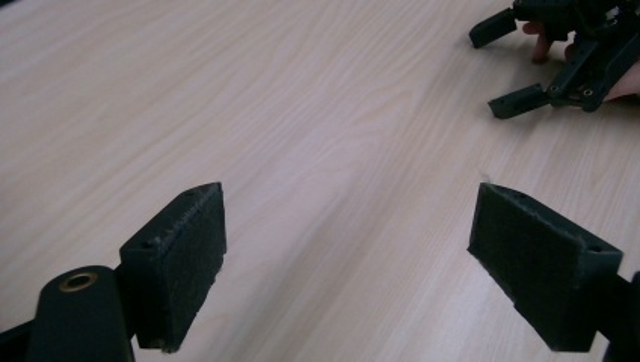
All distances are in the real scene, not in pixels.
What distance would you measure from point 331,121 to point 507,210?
0.21 m

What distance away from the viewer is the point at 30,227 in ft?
0.72

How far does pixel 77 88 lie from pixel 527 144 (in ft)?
1.28

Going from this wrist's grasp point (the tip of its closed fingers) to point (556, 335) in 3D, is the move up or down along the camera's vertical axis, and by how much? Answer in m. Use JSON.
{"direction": "down", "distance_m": 0.025}

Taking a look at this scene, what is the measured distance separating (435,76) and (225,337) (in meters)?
0.28

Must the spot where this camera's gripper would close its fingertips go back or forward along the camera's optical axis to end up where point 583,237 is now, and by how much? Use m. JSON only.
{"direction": "back", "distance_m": 0.049}

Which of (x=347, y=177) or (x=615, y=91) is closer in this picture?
(x=347, y=177)

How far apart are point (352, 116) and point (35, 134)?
25.1 centimetres

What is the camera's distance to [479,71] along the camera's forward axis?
32.4 centimetres

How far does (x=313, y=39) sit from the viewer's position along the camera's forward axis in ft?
1.07

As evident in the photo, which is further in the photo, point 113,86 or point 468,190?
point 113,86

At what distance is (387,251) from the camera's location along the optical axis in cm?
23.0

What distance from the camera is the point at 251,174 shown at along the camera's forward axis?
9.84 inches

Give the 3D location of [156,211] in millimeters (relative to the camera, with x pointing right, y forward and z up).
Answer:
(-116, 230, -22)

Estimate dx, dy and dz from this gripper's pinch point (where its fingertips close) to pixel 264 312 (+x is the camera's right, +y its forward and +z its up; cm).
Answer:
(-4.4, 9.2, -7.5)

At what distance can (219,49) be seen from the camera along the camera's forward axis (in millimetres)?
310

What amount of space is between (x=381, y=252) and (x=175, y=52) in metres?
0.26

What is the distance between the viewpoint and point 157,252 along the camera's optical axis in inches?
2.46

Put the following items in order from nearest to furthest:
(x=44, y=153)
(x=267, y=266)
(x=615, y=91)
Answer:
(x=267, y=266) → (x=44, y=153) → (x=615, y=91)

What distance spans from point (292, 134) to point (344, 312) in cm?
14.2

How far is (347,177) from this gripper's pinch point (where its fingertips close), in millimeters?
142

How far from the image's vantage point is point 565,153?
0.929 ft

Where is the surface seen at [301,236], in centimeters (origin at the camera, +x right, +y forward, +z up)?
(-1.3, 23.0, -3.8)

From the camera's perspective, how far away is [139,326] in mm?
66

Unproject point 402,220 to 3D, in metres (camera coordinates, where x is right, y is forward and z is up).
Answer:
(0.060, 0.242, -0.029)

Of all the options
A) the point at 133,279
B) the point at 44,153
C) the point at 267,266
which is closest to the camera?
the point at 133,279

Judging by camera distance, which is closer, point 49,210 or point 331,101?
point 49,210
